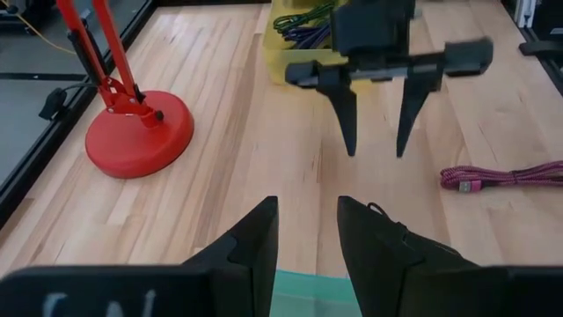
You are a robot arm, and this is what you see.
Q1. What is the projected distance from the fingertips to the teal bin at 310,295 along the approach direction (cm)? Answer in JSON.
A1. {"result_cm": 12.1}

